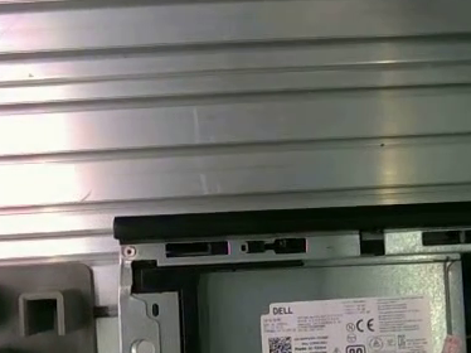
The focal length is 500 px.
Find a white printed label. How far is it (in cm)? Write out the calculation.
Pixel: (336, 346)
Edges: (263, 351), (429, 341)
Apparent span = √((429 − 263)² + (351 − 341)²) = 166 px
Physical span ≈ 7.5 cm
Depth = focal length × physical span / apparent span = 500 × 7.5 / 166 = 22.6 cm
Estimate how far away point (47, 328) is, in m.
0.357
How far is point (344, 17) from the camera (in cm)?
38.7
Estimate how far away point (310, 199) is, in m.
0.383
